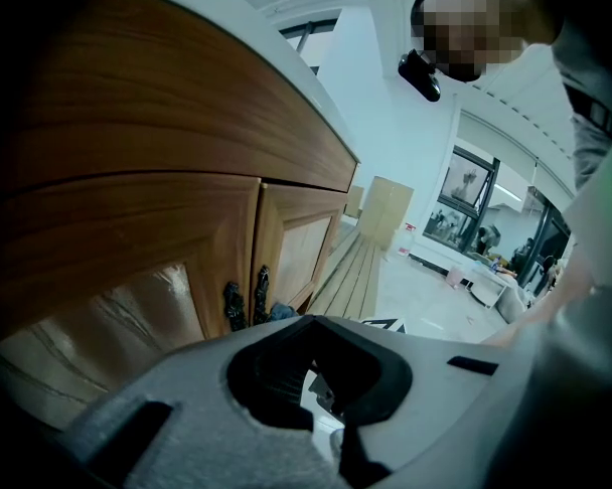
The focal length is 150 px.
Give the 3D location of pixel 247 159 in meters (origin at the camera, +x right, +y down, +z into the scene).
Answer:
(-0.038, -0.054, 0.087)

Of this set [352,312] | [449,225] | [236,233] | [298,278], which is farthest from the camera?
[449,225]

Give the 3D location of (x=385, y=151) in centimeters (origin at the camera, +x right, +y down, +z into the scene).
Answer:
(114.8, -136.4, 184.3)

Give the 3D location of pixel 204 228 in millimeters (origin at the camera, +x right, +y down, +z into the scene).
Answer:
(-61, -9, 83)

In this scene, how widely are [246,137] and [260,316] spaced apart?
18.4 centimetres

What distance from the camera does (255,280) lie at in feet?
0.492

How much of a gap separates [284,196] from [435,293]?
1964 mm

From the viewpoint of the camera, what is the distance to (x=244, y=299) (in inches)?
5.63

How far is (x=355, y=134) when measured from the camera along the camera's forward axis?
1.940 meters

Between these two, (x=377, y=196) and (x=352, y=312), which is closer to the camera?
(x=352, y=312)

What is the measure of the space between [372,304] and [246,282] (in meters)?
0.980

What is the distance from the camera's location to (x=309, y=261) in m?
0.304

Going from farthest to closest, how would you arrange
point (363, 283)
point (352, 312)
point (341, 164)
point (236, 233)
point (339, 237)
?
point (339, 237) > point (363, 283) > point (352, 312) > point (341, 164) > point (236, 233)

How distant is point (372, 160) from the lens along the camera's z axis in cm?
196.1

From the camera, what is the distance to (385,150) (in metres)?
1.839

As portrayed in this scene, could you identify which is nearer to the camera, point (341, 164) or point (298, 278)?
point (341, 164)

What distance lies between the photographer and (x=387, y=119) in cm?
166.8

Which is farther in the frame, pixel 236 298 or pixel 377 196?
pixel 377 196

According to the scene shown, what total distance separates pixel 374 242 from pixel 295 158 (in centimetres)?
227.9

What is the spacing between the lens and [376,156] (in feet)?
6.295

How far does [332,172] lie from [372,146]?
7.723 ft

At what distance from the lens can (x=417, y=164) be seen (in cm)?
169.7

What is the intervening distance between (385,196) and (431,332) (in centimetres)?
182.9
